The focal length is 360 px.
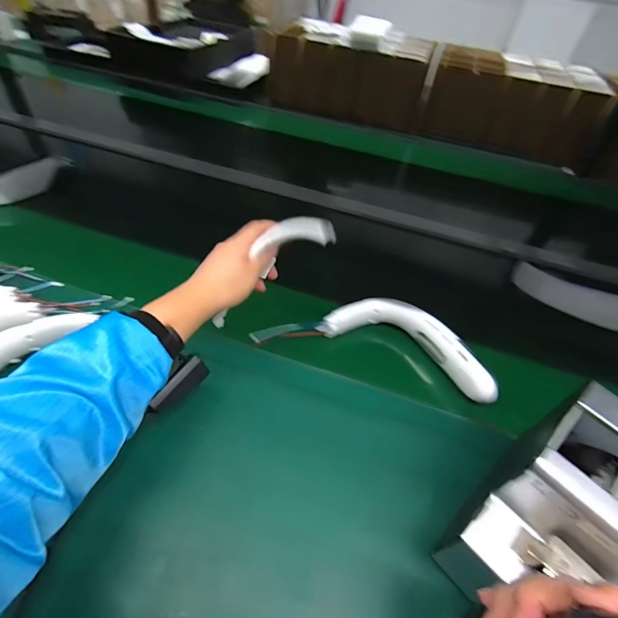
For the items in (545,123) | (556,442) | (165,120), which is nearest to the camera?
(556,442)

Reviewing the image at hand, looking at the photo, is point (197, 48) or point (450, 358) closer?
point (450, 358)

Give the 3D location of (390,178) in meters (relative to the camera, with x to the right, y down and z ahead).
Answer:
(0.280, -0.449, 1.245)

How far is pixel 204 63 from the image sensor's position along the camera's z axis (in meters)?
1.222

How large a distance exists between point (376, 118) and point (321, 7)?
1.129 m

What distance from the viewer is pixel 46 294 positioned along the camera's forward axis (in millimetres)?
519

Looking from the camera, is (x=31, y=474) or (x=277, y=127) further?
(x=277, y=127)

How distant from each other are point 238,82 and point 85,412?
3.872ft

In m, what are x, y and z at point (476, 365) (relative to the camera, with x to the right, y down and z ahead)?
(0.217, 0.073, 0.469)

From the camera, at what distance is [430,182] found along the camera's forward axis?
3.990 ft

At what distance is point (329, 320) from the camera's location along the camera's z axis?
52.0 centimetres

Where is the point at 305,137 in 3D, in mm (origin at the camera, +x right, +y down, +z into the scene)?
(-11, -576, 1218)

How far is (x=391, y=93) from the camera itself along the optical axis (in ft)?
3.547

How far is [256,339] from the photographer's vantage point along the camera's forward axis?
503 millimetres

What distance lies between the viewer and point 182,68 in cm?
120.1

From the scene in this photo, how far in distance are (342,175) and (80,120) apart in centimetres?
114.4

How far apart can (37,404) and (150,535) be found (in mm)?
187

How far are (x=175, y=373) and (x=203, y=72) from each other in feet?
4.047

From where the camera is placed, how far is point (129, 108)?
52.73 inches

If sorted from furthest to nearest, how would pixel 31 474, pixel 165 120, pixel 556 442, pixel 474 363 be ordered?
pixel 165 120 → pixel 474 363 → pixel 556 442 → pixel 31 474

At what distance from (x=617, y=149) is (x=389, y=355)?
92.0cm

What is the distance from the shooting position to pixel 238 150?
1389 millimetres

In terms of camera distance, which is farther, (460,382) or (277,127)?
(277,127)
